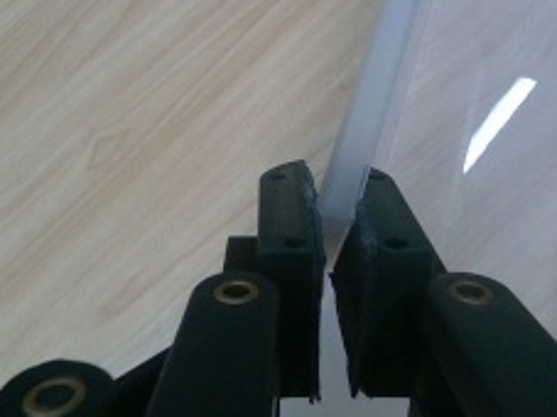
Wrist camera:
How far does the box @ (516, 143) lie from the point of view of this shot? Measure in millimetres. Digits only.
172
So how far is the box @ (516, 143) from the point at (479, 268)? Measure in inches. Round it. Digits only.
2
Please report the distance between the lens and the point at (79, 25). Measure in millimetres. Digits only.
249
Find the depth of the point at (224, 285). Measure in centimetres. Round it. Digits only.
8
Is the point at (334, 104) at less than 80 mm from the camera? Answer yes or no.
No.
